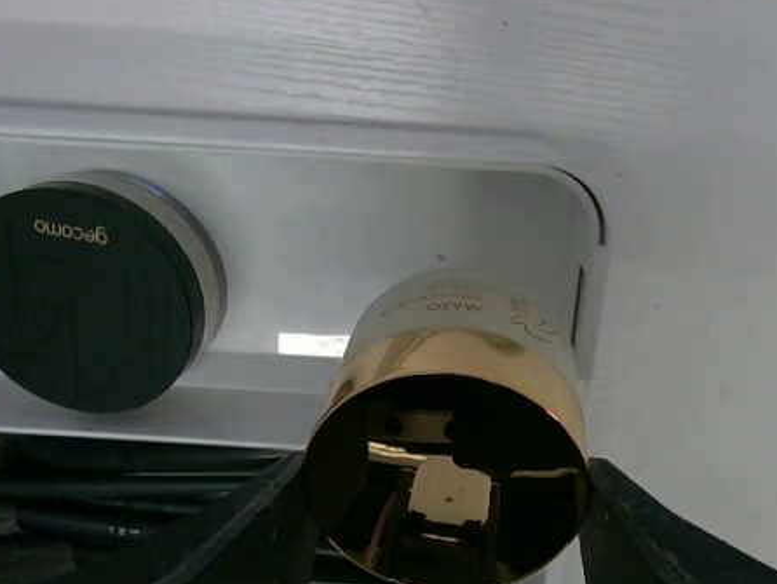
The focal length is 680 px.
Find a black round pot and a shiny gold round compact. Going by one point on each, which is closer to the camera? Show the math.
Black round pot: at (84, 295), depth ≈ 17.4 cm
Shiny gold round compact: at (448, 485), depth ≈ 14.1 cm
Comparison: 14.1 < 17.4
Answer: shiny gold round compact
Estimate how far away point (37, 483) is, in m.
0.216
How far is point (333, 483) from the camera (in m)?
0.137
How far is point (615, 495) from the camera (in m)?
0.115
